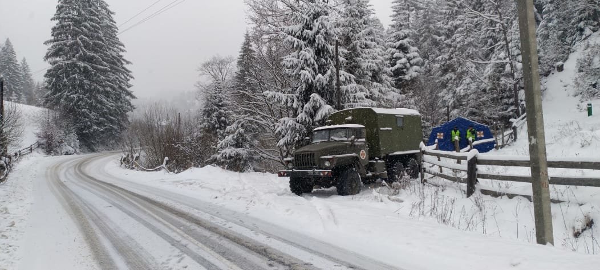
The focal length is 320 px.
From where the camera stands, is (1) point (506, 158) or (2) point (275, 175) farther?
(2) point (275, 175)

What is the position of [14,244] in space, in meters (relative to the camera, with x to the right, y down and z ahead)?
(-4.96, 1.90, 5.59)

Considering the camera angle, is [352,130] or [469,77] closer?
[352,130]

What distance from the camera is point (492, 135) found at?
2027cm

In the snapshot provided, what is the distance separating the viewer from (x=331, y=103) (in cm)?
1812

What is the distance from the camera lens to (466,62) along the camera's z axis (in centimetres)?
3028

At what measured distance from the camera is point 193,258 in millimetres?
4535

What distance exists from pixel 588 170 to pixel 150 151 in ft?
91.3

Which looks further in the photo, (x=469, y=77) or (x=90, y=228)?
(x=469, y=77)

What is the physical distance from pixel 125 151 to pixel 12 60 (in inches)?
2152

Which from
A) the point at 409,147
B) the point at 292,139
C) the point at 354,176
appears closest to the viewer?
the point at 354,176

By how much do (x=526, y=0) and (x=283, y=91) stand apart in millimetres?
17009

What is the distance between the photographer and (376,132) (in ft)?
37.9

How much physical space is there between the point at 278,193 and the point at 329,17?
10936 mm

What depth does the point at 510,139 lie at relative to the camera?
70.4 ft

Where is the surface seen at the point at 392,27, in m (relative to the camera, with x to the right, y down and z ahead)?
(10.25, -12.03, 35.75)

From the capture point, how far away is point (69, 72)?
39969 millimetres

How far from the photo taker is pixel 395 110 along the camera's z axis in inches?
507

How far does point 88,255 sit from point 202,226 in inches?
75.4

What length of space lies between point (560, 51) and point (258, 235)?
3273 cm

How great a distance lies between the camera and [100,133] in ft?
142

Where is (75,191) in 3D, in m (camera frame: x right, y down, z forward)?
(-9.50, 2.38, 13.59)

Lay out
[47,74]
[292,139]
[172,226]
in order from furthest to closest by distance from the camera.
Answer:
[47,74] > [292,139] > [172,226]
